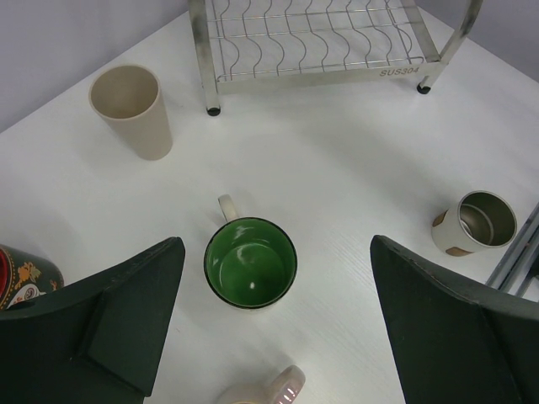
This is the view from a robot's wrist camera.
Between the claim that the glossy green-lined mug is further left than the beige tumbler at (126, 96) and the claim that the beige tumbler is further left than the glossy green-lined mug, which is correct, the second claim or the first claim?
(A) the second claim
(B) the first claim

A

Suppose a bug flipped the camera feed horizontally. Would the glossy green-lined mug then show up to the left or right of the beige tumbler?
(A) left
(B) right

A

